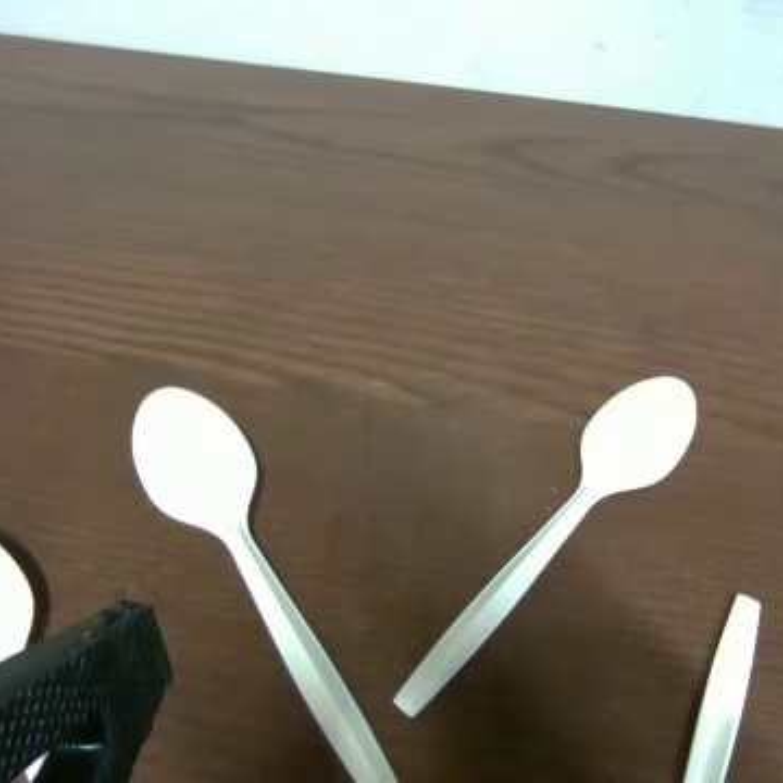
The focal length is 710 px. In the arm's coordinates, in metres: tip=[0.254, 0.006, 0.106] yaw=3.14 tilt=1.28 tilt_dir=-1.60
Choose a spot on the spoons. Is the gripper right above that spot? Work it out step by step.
Spoons: at (640, 431)
Spot straight below the gripper: below the picture
Gap right in the picture ≈ 0.071 m
Gap up in the picture ≈ 0.146 m
Picture right, in the arm's axes = (cos(yaw), sin(yaw)) = (cos(3.14), sin(3.14)) = (-1.000, 0.002)
Picture up, in the arm's axes = (-sin(yaw), cos(yaw)) = (-0.002, -1.000)
Move = gap right × picture right + gap up × picture up = 0.071 × (-1.000, 0.002) + 0.146 × (-0.002, -1.000) = (-0.071, -0.146) m
Target = tip + move = (0.254, 0.006) + (-0.071, -0.146) = (0.183, -0.140) m
Distance to move = √((-0.071)² + (-0.146)²) = 0.162 m
Lined up (within 0.02 m)? 0.162 ≥ 0.02, so no
